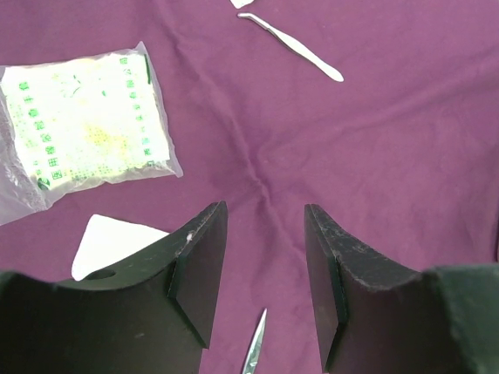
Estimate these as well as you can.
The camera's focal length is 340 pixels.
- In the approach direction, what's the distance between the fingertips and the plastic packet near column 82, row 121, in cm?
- 8.9 centimetres
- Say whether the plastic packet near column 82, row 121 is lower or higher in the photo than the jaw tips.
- Higher
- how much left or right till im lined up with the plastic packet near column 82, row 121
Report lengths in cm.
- Left 12.6 centimetres
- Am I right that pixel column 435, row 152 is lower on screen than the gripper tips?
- No
